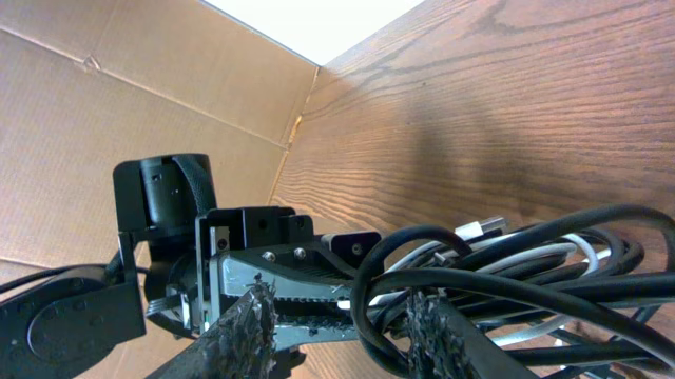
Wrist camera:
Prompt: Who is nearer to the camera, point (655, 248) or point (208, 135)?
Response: That's point (655, 248).

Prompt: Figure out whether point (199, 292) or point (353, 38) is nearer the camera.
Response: Point (199, 292) is nearer the lens.

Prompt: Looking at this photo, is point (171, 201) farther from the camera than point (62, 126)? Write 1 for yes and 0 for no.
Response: 0

